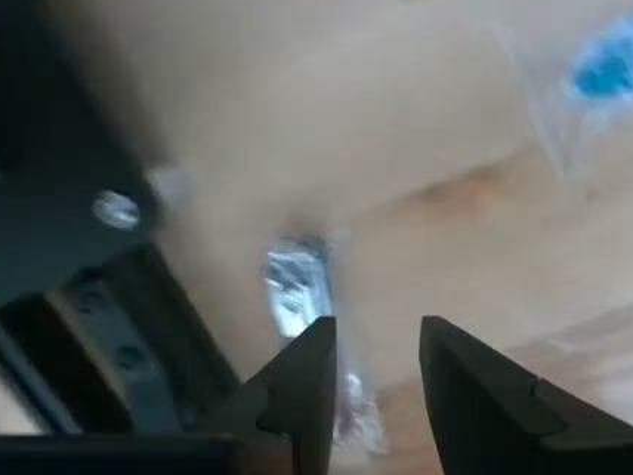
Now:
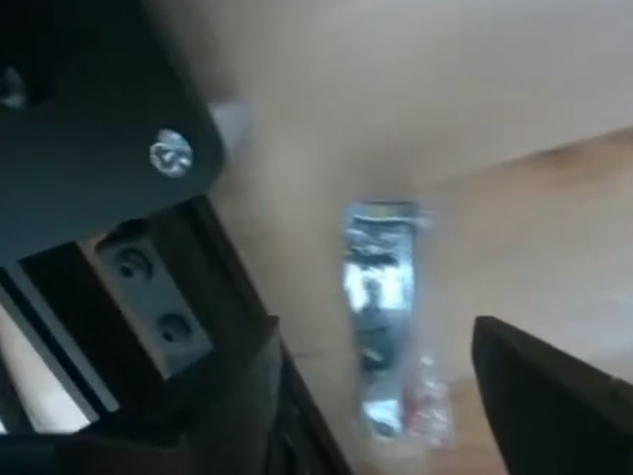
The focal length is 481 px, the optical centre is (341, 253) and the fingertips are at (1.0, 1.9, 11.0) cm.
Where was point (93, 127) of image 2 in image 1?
[51, 195]
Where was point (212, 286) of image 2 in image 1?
[160, 319]
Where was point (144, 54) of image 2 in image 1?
[91, 135]
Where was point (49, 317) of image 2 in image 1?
[23, 363]
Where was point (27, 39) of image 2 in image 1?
out of view
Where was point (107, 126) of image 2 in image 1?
[63, 193]
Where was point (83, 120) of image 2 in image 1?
[42, 190]
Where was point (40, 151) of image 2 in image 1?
[6, 216]
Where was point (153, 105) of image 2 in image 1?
[95, 172]
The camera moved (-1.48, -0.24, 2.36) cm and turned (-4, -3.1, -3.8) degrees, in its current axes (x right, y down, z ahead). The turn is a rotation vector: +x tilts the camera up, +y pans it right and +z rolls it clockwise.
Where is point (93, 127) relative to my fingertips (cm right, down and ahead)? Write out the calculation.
Match in image 1: (51, 195)
Lens distortion: small, but the parallax is too slight for a reliable depth
Depth ≈ 10.7 cm
Right of the camera = (x - centre x) * depth / focal length = (93 - 341) * 10.7 / 481 = -5.5 cm
Down from the camera = (y - centre y) * depth / focal length = (127 - 253) * 10.7 / 481 = -2.8 cm
From the fingertips = (right, down, depth) - fingertips = (-5.5, -2.8, 10.7) - (1.0, 1.9, 11.0) = (-6.5, -4.7, -0.3) cm
Is that point where the fingertips would close? no
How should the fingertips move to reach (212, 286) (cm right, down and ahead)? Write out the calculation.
Match in image 1: (160, 319)
Lens distortion: small
Without the rotation = (160, 319) rotated by (4, 3.1, 3.8) degrees = (187, 273)
Shift in x = 187 - 212 = -25 px
Pixels from centre = 187 - 341 = -154 px
Depth = (focal length * move right - pixels from centre * move ahead) / shift = (481 * (-1.48) - (-154) * 2.36) / (-25) = (-711.88 - (-363.44)) / (-25) = -348.44 / (-25) = 13.9 cm
Right of the camera = (x - centre x) * depth / focal length = (212 - 341) * 13.9 / 481 = -3.7 cm
Down from the camera = (y - centre y) * depth / focal length = (286 - 253) * 13.9 / 481 = 1.0 cm
From the fingertips = (right, down, depth) - fingertips = (-3.7, 1.0, 13.9) - (1.0, 1.9, 11.0) = (-4.7, -0.9, 2.9) cm
Is that point where the fingertips would close? no
